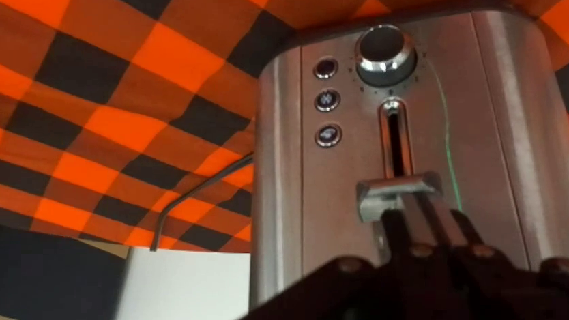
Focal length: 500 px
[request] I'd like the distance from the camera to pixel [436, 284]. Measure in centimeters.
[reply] 10.7
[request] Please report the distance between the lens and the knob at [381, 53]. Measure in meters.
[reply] 0.212
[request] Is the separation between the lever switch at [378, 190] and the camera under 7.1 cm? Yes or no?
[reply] No.
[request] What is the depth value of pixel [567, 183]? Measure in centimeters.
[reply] 18.2
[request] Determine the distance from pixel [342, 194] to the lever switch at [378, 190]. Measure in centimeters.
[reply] 3.0
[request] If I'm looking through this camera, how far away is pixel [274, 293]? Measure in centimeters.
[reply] 19.9
